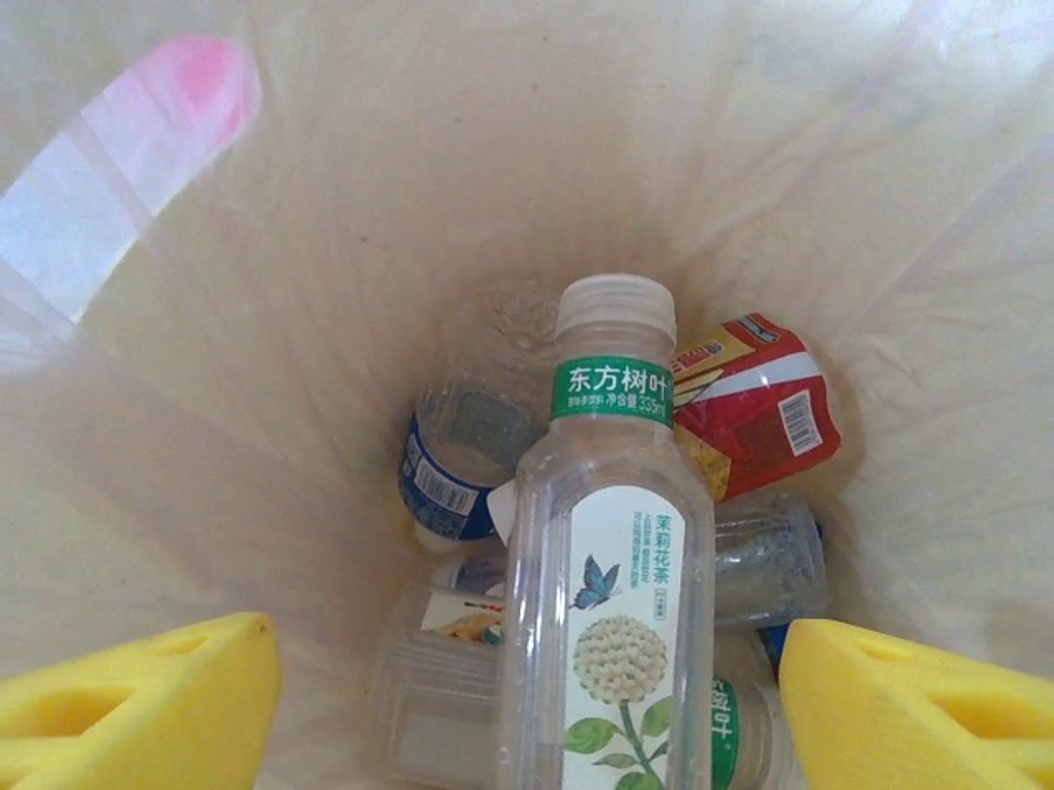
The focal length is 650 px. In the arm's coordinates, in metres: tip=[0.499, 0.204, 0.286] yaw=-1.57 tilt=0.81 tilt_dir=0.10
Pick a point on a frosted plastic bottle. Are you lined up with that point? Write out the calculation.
Frosted plastic bottle: at (610, 613)
Going straight down, the gripper lands at: (554, 652)
Offset right in the image ≈ 0.011 m
Offset up in the image ≈ 0.007 m
Image right, in the arm's axes = (cos(yaw), sin(yaw)) = (cos(-1.57), sin(-1.57)) = (0.001, -1.000)
Image up, in the arm's axes = (-sin(yaw), cos(yaw)) = (1.000, 0.001)
Move = offset right × image right + offset up × image up = 0.011 × (0.001, -1.000) + 0.007 × (1.000, 0.001) = (0.007, -0.011) m
Target = tip + move = (0.499, 0.204) + (0.007, -0.011) = (0.506, 0.193) m
Length of the move = √(0.007² + (-0.011)²) = 0.013 m
Lined up (within 0.02 m)? 0.013 < 0.02, so yes
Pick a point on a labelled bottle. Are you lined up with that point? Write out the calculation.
Labelled bottle: at (481, 412)
Going straight down, the gripper lands at: (554, 652)
Offset right in the image ≈ -0.041 m
Offset up in the image ≈ 0.101 m
Image right, in the arm's axes = (cos(yaw), sin(yaw)) = (cos(-1.57), sin(-1.57)) = (0.001, -1.000)
Image up, in the arm's axes = (-sin(yaw), cos(yaw)) = (1.000, 0.001)
Move = offset right × image right + offset up × image up = -0.041 × (0.001, -1.000) + 0.101 × (1.000, 0.001) = (0.101, 0.041) m
Target = tip + move = (0.499, 0.204) + (0.101, 0.041) = (0.600, 0.245) m
Length of the move = √(0.101² + 0.041²) = 0.109 m
Lined up (within 0.02 m)? 0.109 ≥ 0.02, so no
